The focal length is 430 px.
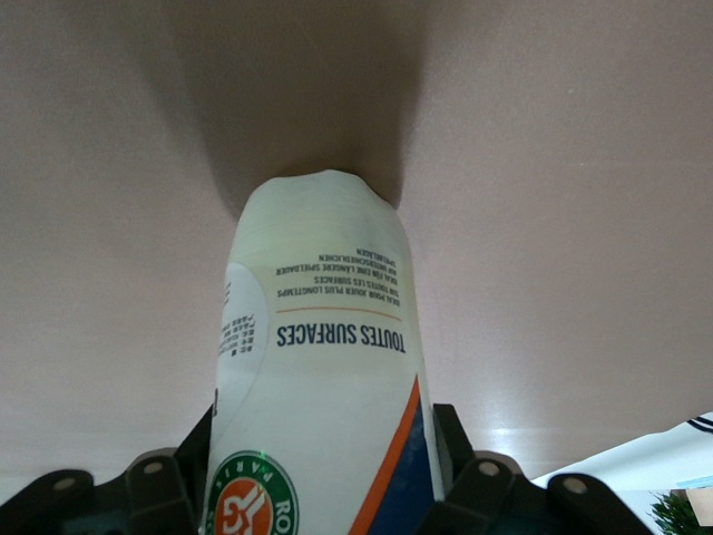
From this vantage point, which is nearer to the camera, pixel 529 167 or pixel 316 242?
pixel 316 242

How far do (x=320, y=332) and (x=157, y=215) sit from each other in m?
0.113

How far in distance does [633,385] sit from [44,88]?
0.481 m

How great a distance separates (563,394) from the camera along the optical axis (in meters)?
0.424

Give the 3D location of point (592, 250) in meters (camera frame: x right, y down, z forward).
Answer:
(0.120, -0.011, 0.223)

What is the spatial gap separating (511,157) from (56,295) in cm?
25.0

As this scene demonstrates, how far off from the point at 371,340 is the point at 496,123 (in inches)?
3.62

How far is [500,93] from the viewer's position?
0.145 m

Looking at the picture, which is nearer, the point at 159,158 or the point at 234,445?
the point at 234,445

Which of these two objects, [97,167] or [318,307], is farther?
[97,167]

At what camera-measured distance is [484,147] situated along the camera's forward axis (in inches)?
6.49

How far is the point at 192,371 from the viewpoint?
34.3 centimetres

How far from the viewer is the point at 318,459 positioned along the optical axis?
105 millimetres

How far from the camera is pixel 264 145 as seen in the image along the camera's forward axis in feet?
0.526

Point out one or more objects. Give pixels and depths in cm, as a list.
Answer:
- can [323, 368]: 11.6 cm

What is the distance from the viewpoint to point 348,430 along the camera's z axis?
0.361 ft

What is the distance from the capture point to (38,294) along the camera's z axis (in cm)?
24.1

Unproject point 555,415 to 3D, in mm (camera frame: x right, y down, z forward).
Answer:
(224, 164, 491)
